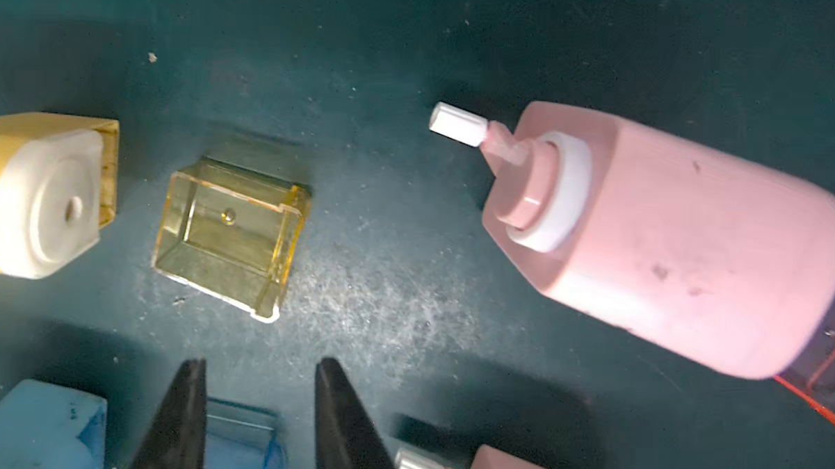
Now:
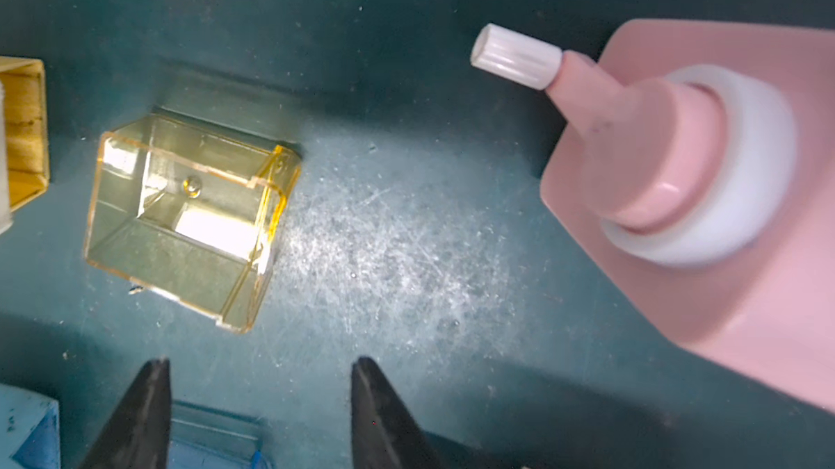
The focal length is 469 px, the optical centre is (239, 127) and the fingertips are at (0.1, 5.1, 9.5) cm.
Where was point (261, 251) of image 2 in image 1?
[282, 265]
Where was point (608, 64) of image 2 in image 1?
[520, 129]
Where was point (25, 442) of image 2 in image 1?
[85, 428]
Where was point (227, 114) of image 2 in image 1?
[257, 162]
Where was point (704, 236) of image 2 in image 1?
[549, 227]
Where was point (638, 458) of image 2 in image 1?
[570, 434]
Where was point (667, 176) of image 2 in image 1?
[528, 193]
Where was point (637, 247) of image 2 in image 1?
[520, 238]
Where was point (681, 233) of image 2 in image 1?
[538, 227]
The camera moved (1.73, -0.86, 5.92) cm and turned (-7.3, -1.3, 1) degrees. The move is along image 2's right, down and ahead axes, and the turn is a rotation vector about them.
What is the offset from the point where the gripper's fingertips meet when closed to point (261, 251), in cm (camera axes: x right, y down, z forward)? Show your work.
Same point in image 1: (282, 265)
Lens distortion: small, but non-square pixels can throw off triangulation
Depth ≈ 15.0 cm
Right of the camera ≈ 0.7 cm
Down from the camera ≈ 3.7 cm
From the fingertips = (right, down, depth) - fingertips = (0.7, 3.7, 15.0) - (0.1, 5.1, 9.5) = (0.6, -1.4, 5.5) cm
Would closing now pinch that exact spot? no
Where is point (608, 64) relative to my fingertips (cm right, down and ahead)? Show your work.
Same point in image 1: (520, 129)
Lens distortion: small
Corrected for the turn = (520, 129) rotated by (7.3, 1.3, -1) degrees = (537, 63)
Shift in x = 537 - 608 = -71 px
Pixels from centre = 537 - 239 = 298 px
Depth = (focal length · move right - pixels from centre · move ahead) / shift = (469 · 1.73 - 298 · 5.92) / (-71) = (811.37 - 1764.16) / (-71) = -952.79 / (-71) = 13.4 cm
Right of the camera = (x - centre x) · depth / focal length = (608 - 239) · 13.4 / 469 = 10.5 cm
Down from the camera = (y - centre y) · depth / focal length = (64 - 127) · 13.4 / 469 = -1.8 cm
From the fingertips = (right, down, depth) - fingertips = (10.5, -1.8, 13.4) - (0.1, 5.1, 9.5) = (10.4, -6.9, 3.9) cm
Would closing now pinch that exact spot? no
